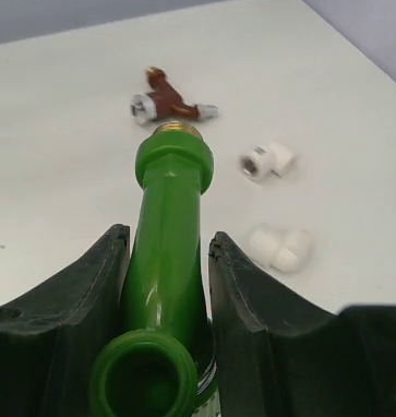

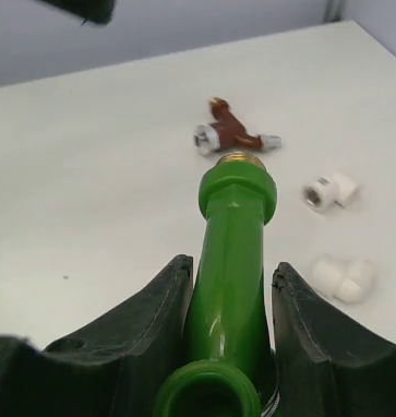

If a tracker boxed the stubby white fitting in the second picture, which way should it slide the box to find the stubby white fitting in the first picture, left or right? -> left
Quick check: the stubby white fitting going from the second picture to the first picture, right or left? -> left
